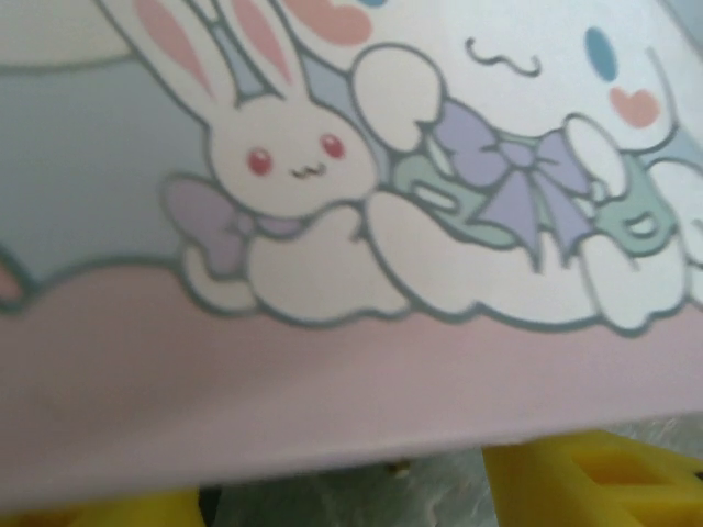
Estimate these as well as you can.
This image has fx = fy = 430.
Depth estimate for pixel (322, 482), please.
approx. 0.100 m
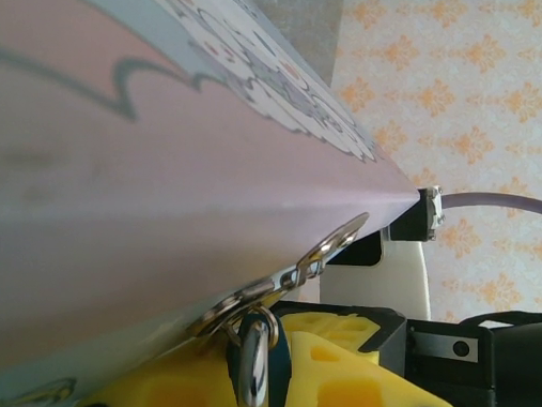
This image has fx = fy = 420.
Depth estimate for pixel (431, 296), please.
approx. 0.663 m
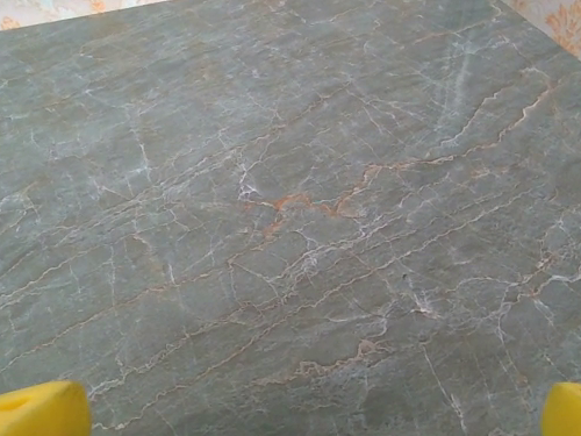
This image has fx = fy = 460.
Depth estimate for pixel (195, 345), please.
approx. 0.174 m
